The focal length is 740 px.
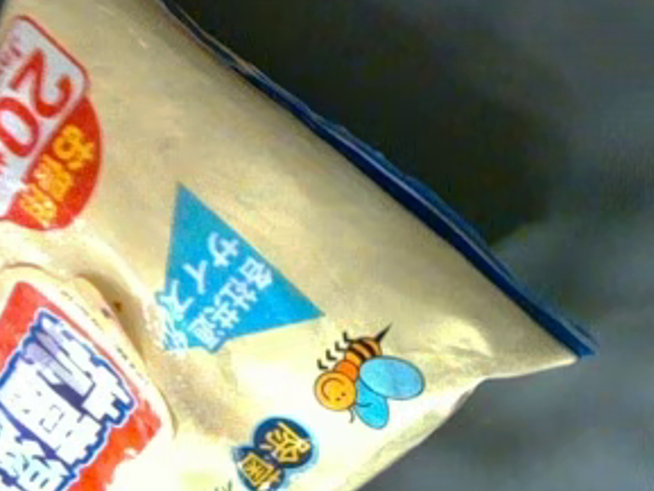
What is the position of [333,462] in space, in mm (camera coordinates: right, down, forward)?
(1, 39, 136)

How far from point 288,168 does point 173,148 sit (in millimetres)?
21

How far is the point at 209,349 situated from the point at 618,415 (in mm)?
84

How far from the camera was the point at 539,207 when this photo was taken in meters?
0.146

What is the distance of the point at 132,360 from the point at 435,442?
68mm

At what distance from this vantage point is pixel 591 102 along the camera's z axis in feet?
0.454

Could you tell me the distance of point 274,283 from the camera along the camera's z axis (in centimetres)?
12.9

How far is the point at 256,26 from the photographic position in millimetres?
154

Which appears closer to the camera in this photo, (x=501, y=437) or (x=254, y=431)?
(x=254, y=431)

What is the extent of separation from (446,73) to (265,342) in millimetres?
63

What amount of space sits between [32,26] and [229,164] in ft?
0.148

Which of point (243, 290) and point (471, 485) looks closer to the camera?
point (243, 290)

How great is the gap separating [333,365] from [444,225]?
0.032m

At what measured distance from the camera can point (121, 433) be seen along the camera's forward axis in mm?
149

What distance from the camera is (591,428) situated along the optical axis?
0.508 ft

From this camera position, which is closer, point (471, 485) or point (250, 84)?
point (250, 84)

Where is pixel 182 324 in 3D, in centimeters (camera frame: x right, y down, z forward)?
(-2.7, 1.4, 13.6)

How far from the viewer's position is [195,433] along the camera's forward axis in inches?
5.63

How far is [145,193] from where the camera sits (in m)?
0.131

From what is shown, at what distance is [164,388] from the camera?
0.142 m

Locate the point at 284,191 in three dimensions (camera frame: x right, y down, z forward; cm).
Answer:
(-0.8, -1.0, 12.7)
